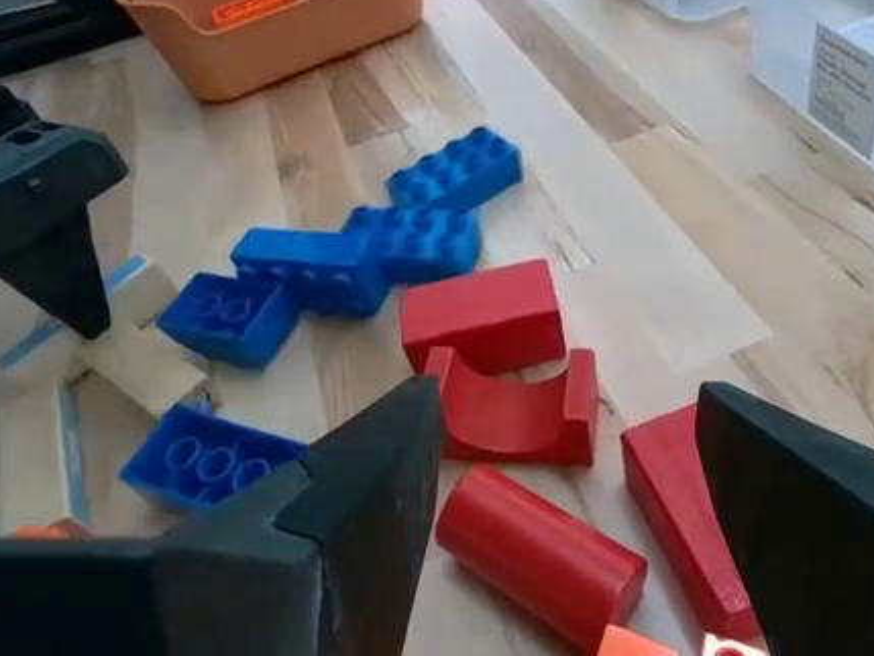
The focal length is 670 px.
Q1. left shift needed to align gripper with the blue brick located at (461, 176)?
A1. Yes.

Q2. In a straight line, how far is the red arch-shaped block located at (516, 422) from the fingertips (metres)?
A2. Around 0.133 m.

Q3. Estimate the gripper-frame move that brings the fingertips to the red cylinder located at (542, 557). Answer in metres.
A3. 0.004 m to the left / 0.079 m down / 0.054 m forward.

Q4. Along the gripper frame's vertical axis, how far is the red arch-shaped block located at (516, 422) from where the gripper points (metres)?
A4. 0.070 m down.

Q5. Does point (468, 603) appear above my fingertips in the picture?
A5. No.

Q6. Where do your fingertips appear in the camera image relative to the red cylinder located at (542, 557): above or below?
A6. Above.

